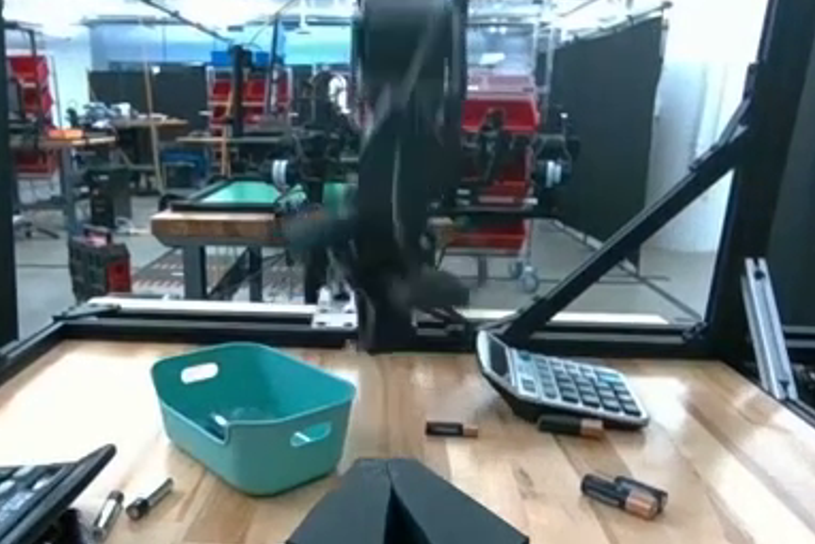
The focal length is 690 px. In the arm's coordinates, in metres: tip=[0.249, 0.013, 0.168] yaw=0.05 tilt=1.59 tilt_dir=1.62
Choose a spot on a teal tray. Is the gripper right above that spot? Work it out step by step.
Teal tray: at (284, 446)
Where the gripper would land: below the image
Error right in the image: about -0.041 m
Error up in the image: about 0.320 m
Image right, in the arm's axes = (cos(yaw), sin(yaw)) = (cos(0.05), sin(0.05)) = (0.999, 0.050)
Image up, in the arm's axes = (-sin(yaw), cos(yaw)) = (-0.050, 0.999)
Move = error right * image right + error up * image up = -0.041 * (0.999, 0.050) + 0.320 * (-0.050, 0.999) = (-0.057, 0.318) m
Goal = tip + move = (0.249, 0.013) + (-0.057, 0.318) = (0.192, 0.331) m
Length of the move = sqrt((-0.057)^2 + 0.318^2) = 0.323 m
Lined up (within 0.02 m)? 0.323 >= 0.02, so no
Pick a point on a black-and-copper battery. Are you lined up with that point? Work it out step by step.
Black-and-copper battery: at (619, 491)
Where the gripper would land: below the image
Error right in the image: about 0.181 m
Error up in the image: about 0.308 m
Image right, in the arm's axes = (cos(yaw), sin(yaw)) = (cos(0.05), sin(0.05)) = (0.999, 0.050)
Image up, in the arm's axes = (-sin(yaw), cos(yaw)) = (-0.050, 0.999)
Move = error right * image right + error up * image up = 0.181 * (0.999, 0.050) + 0.308 * (-0.050, 0.999) = (0.165, 0.317) m
Goal = tip + move = (0.249, 0.013) + (0.165, 0.317) = (0.414, 0.330) m
Length of the move = sqrt(0.165^2 + 0.317^2) = 0.357 m
Lined up (within 0.02 m)? 0.357 >= 0.02, so no
